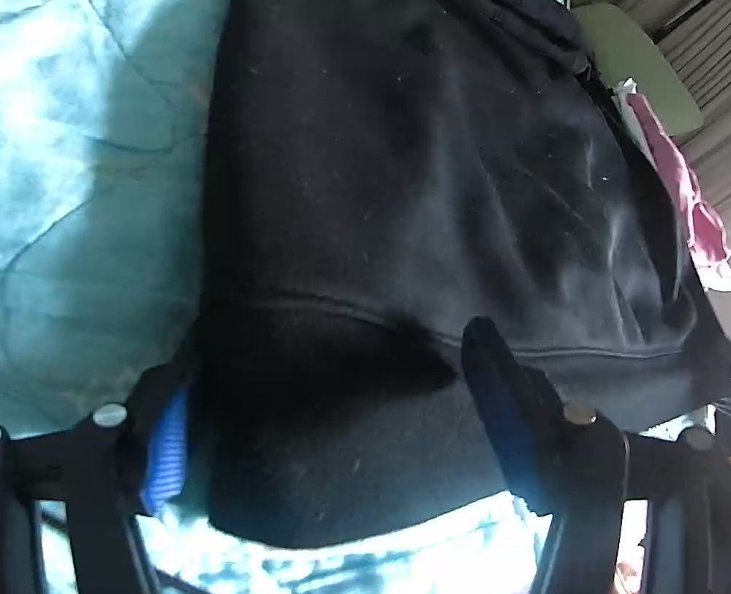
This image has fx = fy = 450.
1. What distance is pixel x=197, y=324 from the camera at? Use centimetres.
~11.5 centimetres
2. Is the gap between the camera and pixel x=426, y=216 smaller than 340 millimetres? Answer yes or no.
yes
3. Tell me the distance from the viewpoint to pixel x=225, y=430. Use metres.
~0.104 metres
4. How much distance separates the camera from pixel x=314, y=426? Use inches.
~4.3 inches
